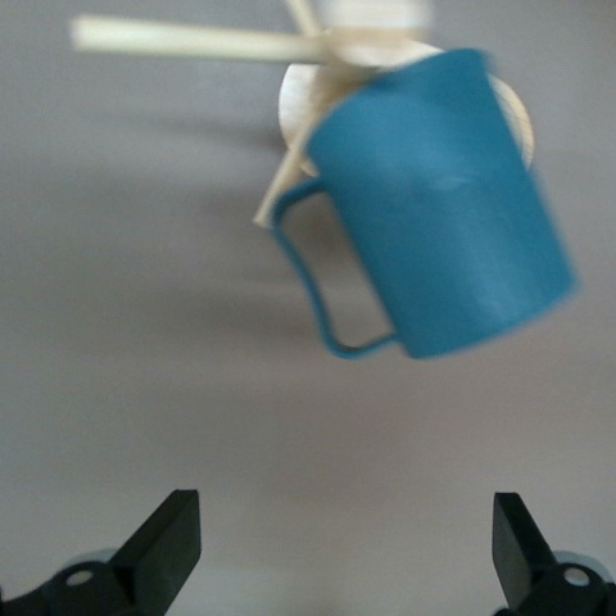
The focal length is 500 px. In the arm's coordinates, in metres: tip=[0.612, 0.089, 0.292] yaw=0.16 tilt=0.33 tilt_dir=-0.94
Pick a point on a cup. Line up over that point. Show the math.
Cup: at (429, 185)
Where the gripper would land: (315, 261)
Error right in the picture ≈ 0.039 m
Error up in the picture ≈ 0.095 m
Picture right, in the arm's axes = (cos(yaw), sin(yaw)) = (cos(0.16), sin(0.16)) = (0.987, 0.159)
Picture up, in the arm's axes = (-sin(yaw), cos(yaw)) = (-0.159, 0.987)
Move = error right × picture right + error up × picture up = 0.039 × (0.987, 0.159) + 0.095 × (-0.159, 0.987) = (0.023, 0.100) m
Target = tip + move = (0.612, 0.089) + (0.023, 0.100) = (0.635, 0.189) m
Distance to move = √(0.023² + 0.100²) = 0.103 m
Lined up before the move (within 0.02 m)? 0.103 ≥ 0.02, so no
